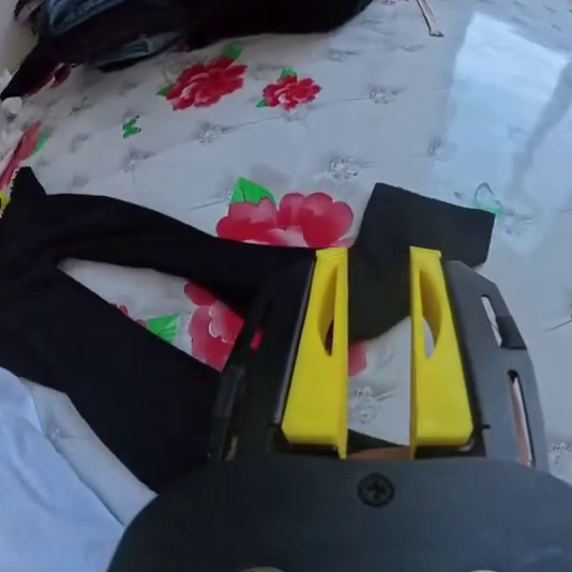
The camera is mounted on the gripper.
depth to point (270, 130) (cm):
39
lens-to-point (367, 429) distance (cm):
25
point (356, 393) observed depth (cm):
26
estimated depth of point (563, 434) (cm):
19
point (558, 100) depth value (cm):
30
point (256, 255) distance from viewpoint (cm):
32
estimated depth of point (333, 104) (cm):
38
